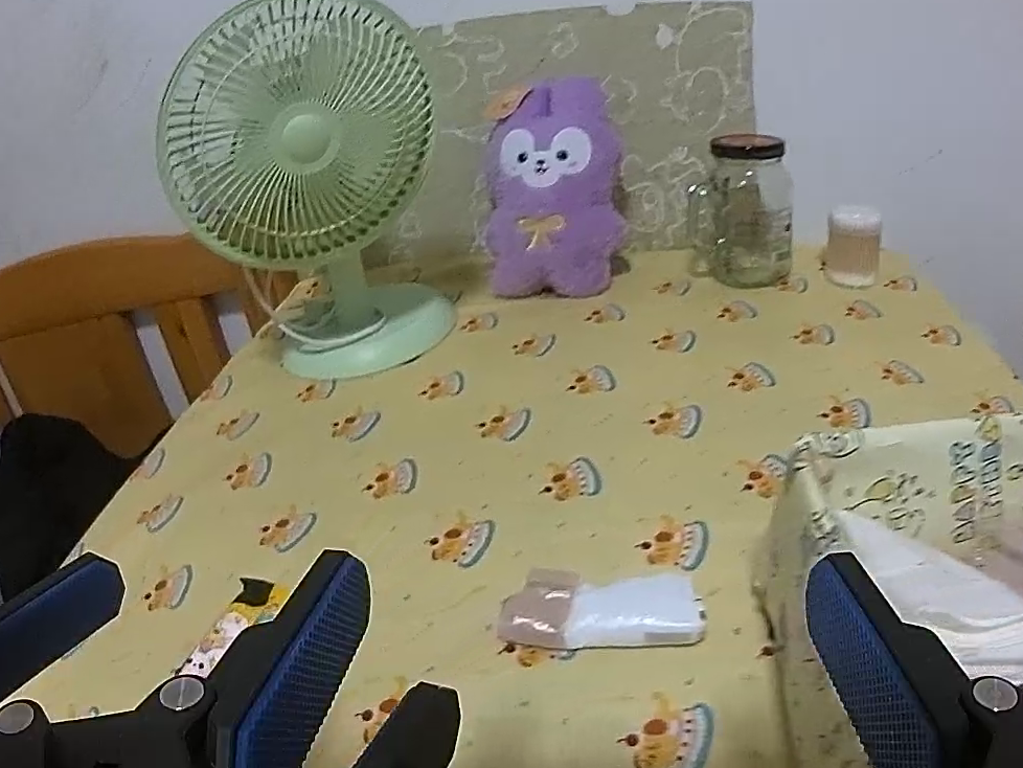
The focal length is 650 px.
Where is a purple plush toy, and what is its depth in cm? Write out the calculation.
Pixel: (555, 192)
Opposite edges: (490, 186), (616, 186)
Size in the image = 616 - 490 = 126 px
Actual size ≈ 12.5 cm
Depth = focal length × actual size / size in the image = 650 × 12.5 / 126 = 64.5 cm
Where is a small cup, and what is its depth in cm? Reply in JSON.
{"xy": [854, 244], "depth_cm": 58.2}
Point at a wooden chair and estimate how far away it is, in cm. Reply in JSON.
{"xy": [69, 328], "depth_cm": 75.4}
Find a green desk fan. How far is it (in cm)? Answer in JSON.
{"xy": [310, 171], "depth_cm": 40.6}
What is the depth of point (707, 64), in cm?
61.5
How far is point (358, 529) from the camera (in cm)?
36.4
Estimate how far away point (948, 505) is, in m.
0.244
